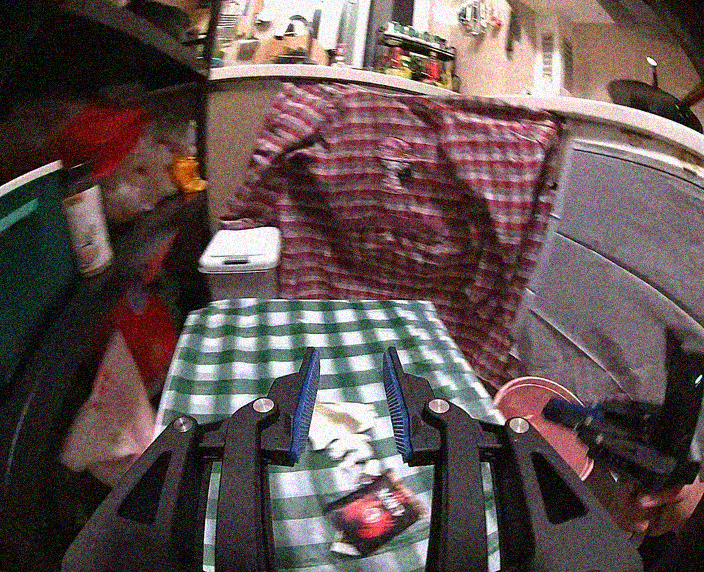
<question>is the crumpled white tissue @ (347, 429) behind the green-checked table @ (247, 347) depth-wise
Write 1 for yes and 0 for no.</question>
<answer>0</answer>
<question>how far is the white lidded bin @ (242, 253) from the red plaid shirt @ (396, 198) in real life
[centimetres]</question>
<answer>About 41.9cm.</answer>
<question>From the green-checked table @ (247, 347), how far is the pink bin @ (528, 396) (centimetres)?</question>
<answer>About 54.1cm.</answer>
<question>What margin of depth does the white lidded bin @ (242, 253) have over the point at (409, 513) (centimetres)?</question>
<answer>About 40.2cm.</answer>
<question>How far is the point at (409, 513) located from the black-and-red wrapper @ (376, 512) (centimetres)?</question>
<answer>About 3.6cm.</answer>
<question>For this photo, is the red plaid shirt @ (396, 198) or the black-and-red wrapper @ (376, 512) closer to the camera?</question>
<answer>The black-and-red wrapper.</answer>
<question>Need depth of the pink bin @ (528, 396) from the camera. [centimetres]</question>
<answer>About 43.6cm.</answer>
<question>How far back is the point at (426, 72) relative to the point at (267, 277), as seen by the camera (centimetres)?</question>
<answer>About 34.2cm.</answer>
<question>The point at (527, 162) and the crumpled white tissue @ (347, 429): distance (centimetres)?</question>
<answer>About 62.4cm.</answer>
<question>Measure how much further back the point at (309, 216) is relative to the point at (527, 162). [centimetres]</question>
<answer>About 31.6cm.</answer>
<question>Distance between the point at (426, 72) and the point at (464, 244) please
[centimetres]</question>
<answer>About 97.9cm.</answer>
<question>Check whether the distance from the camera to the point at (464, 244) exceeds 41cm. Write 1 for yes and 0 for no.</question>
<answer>1</answer>
